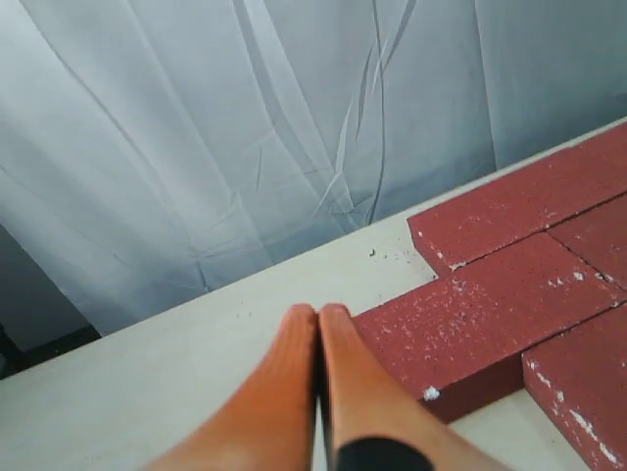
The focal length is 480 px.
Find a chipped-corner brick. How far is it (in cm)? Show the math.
Pixel: (460, 334)
Opposite edges: (469, 264), (521, 375)
Span in pixels = sqrt((521 - 469)^2 + (375 - 264)^2) = 123 px
True span ≈ 12.5 cm
Depth = focal length * true span / span in pixels = 480 * 12.5 / 123 = 48.8 cm
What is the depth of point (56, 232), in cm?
70.2
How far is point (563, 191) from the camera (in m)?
0.57
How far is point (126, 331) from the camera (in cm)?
70.9
